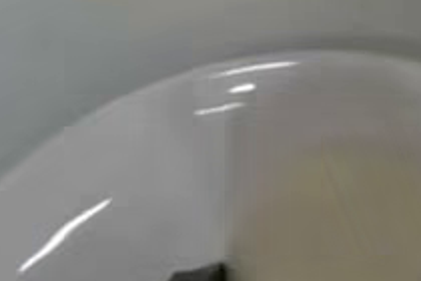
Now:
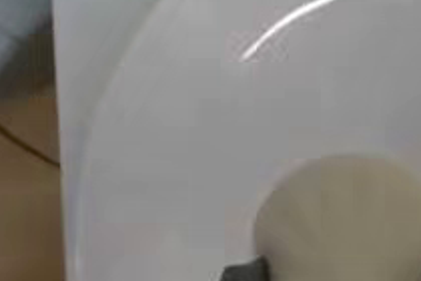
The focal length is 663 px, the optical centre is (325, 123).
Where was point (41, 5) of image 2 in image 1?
out of view
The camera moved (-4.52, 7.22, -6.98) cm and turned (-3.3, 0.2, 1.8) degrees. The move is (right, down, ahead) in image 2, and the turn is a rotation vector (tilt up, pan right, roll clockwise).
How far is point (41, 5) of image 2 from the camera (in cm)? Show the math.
Same point in image 1: out of view, so can't triangulate
Estimated depth ≈ 84.4 cm
